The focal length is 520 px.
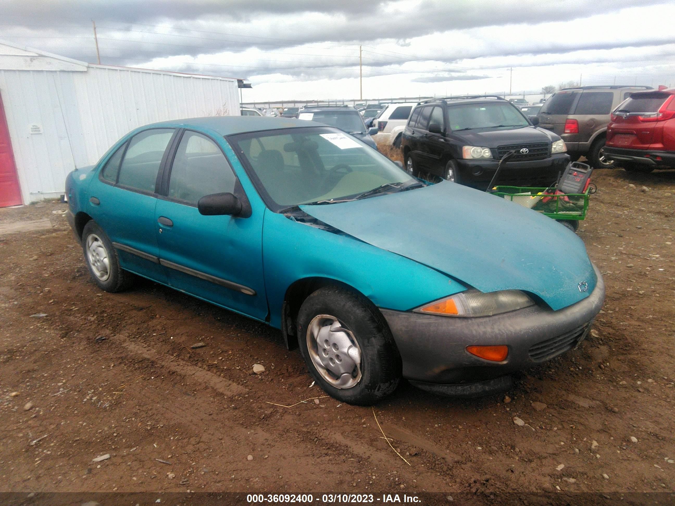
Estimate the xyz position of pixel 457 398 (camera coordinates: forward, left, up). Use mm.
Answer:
(2977, -687, -838)

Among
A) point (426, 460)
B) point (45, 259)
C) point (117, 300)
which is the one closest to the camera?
point (426, 460)

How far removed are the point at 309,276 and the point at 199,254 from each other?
3.61 ft

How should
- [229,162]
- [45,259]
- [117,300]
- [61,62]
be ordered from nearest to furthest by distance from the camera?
[229,162]
[117,300]
[45,259]
[61,62]

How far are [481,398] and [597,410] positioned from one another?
636 millimetres

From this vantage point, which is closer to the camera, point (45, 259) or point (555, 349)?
point (555, 349)

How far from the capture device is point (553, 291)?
2771 mm

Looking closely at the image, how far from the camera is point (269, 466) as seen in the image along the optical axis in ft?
8.54

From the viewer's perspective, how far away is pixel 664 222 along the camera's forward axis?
715 centimetres

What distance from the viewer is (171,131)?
423 centimetres

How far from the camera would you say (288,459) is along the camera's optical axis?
8.68ft

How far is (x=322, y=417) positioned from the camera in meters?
2.99

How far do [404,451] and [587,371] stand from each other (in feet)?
4.83

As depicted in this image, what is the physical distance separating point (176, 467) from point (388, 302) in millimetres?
1363

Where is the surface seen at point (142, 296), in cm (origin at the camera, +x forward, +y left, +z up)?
(500, 189, -42)

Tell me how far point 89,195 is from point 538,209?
4846mm

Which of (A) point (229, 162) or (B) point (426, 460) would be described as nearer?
(B) point (426, 460)

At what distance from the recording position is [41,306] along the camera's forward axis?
4.86 m

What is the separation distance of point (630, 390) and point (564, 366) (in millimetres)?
401

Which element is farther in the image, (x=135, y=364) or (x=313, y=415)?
(x=135, y=364)

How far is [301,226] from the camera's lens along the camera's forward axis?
10.3 ft

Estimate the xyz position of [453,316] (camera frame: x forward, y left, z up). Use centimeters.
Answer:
(259, -58, -32)

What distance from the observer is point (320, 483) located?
2.48 meters
